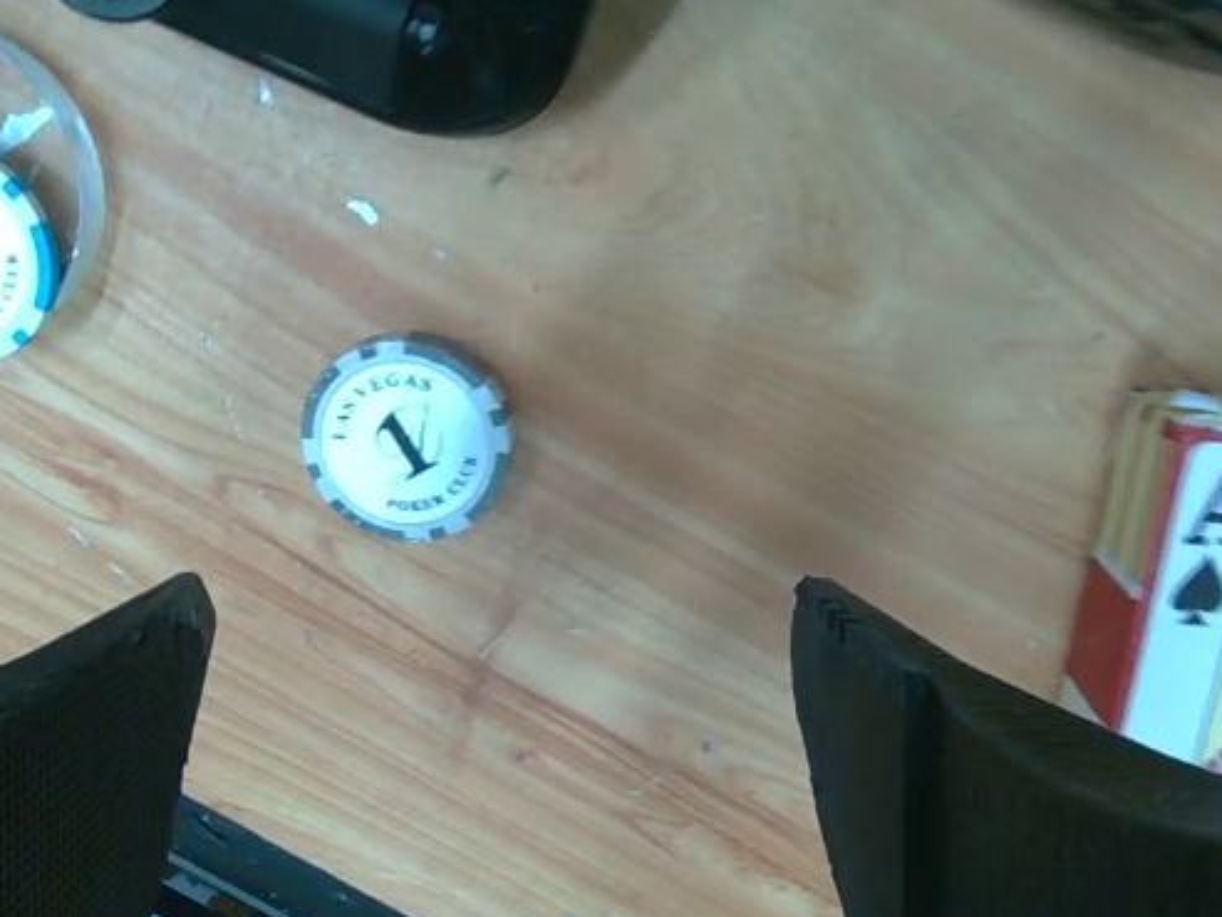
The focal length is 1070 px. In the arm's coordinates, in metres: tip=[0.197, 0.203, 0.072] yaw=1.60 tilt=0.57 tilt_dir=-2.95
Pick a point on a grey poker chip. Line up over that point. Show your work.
Grey poker chip: pixel (405, 427)
Where the gripper would land: (547, 474)
Gap right in the picture ≈ -0.025 m
Gap up in the picture ≈ 0.011 m
Picture right, in the arm's axes = (cos(yaw), sin(yaw)) = (cos(1.60), sin(1.60)) = (-0.029, 1.000)
Picture up, in the arm's axes = (-sin(yaw), cos(yaw)) = (-1.000, -0.029)
Move = gap right * picture right + gap up * picture up = -0.025 * (-0.029, 1.000) + 0.011 * (-1.000, -0.029) = (-0.010, -0.025) m
Goal = tip + move = (0.197, 0.203) + (-0.010, -0.025) = (0.187, 0.178) m
Length of the move = sqrt((-0.010)^2 + (-0.025)^2) = 0.027 m
Lined up already (within 0.02 m)? 0.027 >= 0.02, so no
